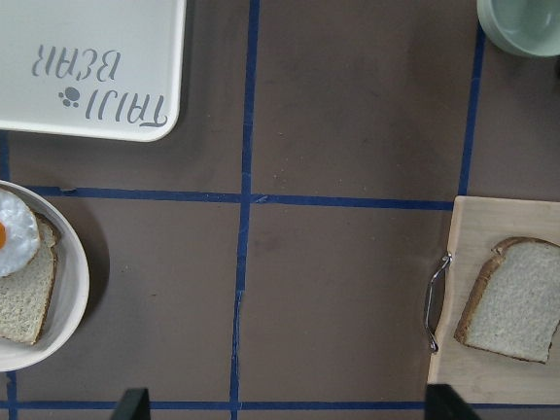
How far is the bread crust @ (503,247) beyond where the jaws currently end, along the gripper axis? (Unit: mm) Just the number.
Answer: 322
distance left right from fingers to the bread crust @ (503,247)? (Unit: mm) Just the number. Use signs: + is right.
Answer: +257
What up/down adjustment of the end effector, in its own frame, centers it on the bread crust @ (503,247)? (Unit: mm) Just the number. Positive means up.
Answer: +13
